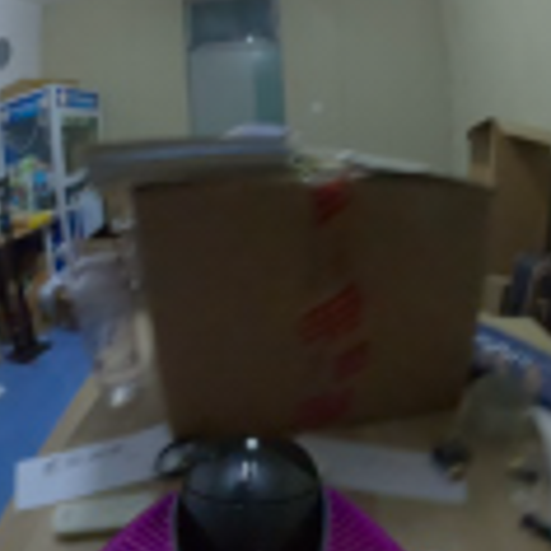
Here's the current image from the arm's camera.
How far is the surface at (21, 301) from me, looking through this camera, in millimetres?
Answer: I'd estimate 2184 mm.
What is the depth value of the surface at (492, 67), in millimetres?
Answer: The camera is 2441 mm from the surface at (492, 67).
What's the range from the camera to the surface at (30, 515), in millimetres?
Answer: Depth: 337 mm.
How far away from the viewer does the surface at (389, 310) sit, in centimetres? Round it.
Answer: The surface at (389, 310) sits about 46 cm away.
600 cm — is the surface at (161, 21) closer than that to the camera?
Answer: Yes.
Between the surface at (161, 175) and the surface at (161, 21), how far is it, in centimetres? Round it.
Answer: About 382 cm, straight-line.
